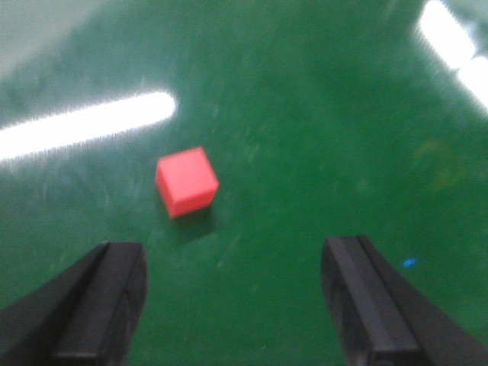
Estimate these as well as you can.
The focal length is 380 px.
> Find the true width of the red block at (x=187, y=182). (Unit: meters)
Approximately 0.047 m.
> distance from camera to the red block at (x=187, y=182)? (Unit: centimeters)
The red block at (x=187, y=182) sits about 27.5 cm away.
